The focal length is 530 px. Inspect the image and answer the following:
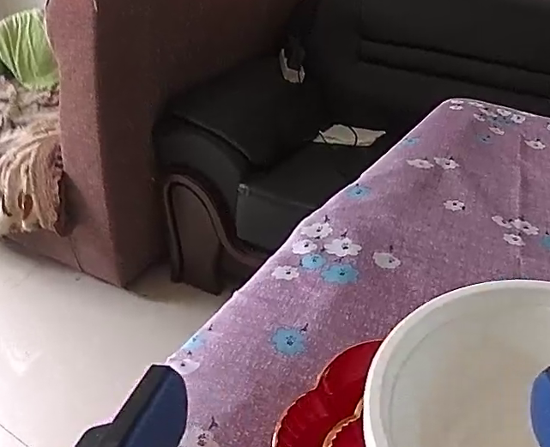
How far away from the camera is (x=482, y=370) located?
0.238 m

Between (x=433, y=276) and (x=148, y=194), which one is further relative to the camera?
(x=148, y=194)

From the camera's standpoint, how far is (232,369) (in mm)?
309

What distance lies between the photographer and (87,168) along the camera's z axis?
1.357 m

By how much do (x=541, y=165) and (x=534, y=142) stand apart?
71mm

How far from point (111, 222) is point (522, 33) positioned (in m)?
1.310

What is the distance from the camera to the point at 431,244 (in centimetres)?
41.7

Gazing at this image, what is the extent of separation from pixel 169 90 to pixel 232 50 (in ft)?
0.936

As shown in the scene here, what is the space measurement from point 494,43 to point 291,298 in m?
1.365

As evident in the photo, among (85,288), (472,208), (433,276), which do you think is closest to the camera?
(433,276)

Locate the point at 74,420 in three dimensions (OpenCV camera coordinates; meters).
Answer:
(-0.515, 0.481, 1.186)

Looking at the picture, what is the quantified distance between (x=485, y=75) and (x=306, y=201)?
695 millimetres

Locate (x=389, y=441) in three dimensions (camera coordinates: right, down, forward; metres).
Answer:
(0.040, 0.080, 0.178)

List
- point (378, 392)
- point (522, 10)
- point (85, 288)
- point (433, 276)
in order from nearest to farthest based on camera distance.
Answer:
point (378, 392) < point (433, 276) < point (522, 10) < point (85, 288)

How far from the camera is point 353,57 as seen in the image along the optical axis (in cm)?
160.2

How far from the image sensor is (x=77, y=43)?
3.834 feet

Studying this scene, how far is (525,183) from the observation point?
0.527m

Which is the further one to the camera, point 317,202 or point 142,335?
point 142,335

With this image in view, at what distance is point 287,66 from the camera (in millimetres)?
1673

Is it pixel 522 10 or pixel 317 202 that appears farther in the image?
pixel 522 10

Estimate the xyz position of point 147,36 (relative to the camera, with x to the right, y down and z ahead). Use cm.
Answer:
(-33.8, -47.1, 126.3)

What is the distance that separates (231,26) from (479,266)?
1.338 meters

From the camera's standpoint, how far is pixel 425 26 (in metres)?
1.498
